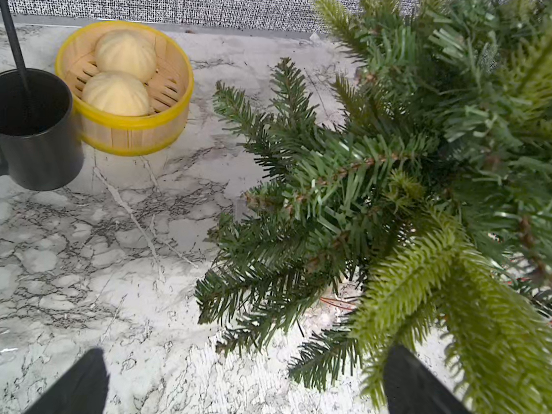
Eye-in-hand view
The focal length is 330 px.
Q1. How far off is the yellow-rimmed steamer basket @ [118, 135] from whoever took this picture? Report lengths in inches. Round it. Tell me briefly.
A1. 15 in.

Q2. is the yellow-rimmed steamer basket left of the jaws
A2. Yep.

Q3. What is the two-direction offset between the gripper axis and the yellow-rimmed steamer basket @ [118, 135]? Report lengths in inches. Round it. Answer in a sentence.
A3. The gripper should go 6 in to the left and 2 in down.

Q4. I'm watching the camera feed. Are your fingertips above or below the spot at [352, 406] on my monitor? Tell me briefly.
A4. The fingertips appear above the spot at [352, 406] in the shot.

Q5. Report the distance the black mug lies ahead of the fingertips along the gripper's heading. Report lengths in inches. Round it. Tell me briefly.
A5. 9 in or so.

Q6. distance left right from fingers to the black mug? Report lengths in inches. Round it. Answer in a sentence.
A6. That's 7 in to the left.

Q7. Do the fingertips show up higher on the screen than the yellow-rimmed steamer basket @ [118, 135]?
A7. Nope.

